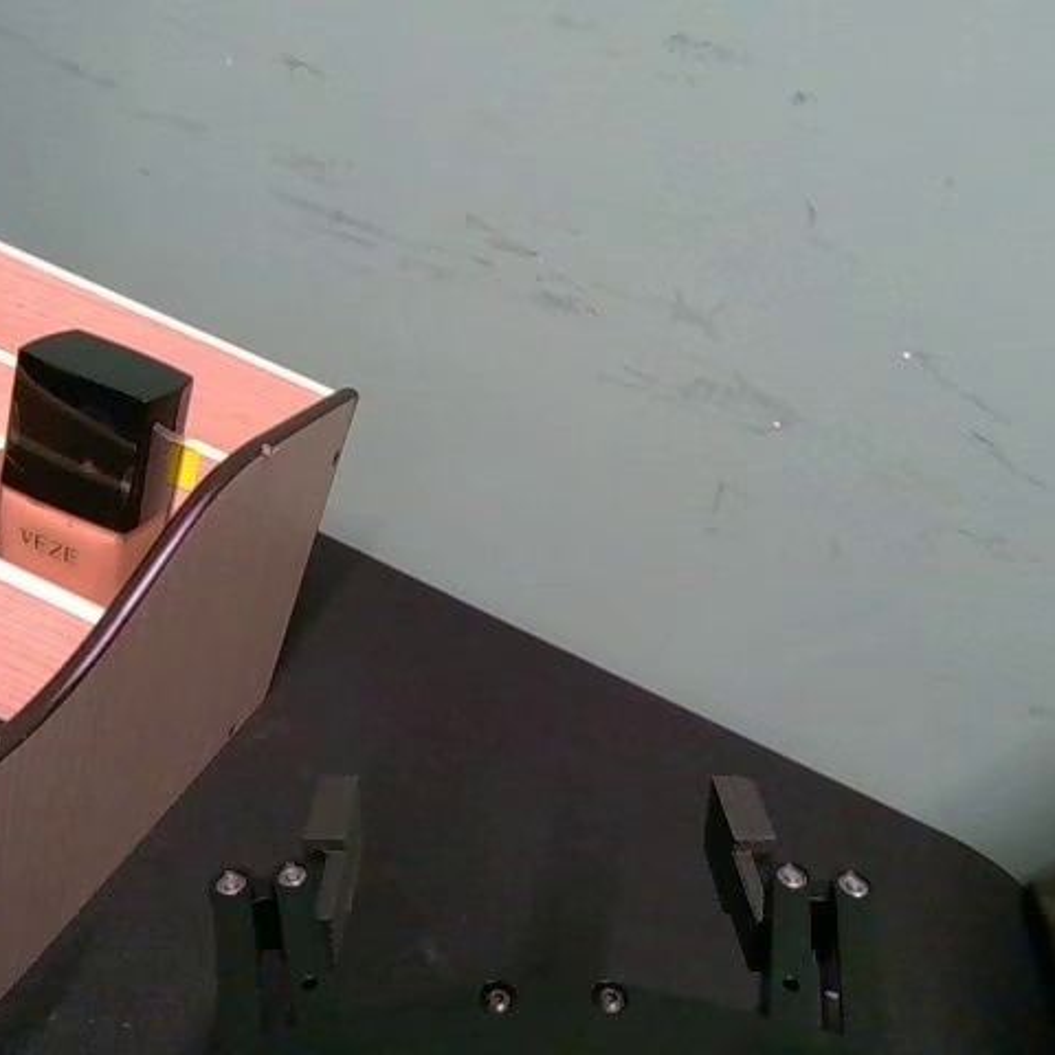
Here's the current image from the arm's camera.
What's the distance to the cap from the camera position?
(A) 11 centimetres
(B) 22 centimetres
B

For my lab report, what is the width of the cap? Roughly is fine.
4 centimetres

